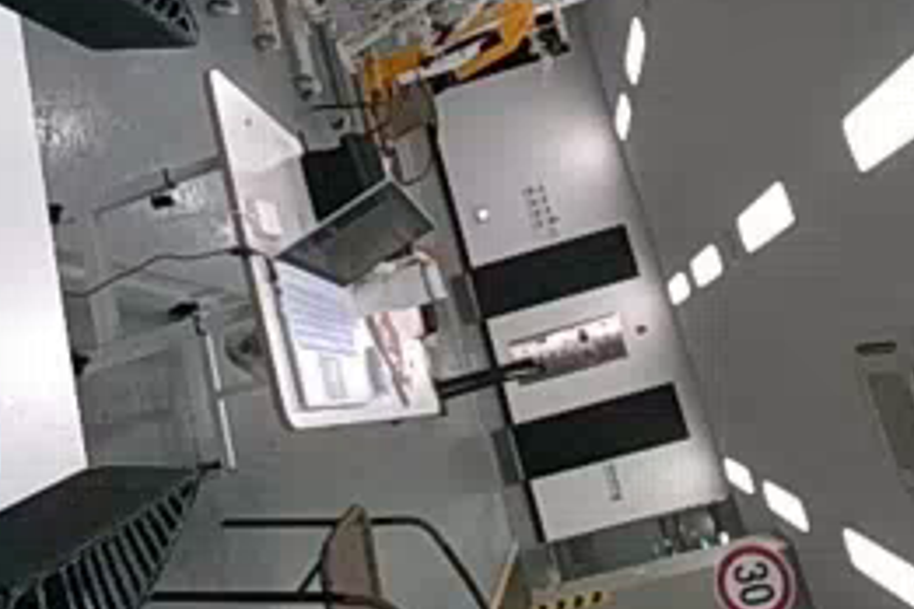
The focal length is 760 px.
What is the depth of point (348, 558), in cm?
189.0
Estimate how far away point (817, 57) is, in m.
3.793
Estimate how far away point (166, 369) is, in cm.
214.8
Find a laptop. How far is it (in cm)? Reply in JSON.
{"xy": [365, 232], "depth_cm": 133.7}
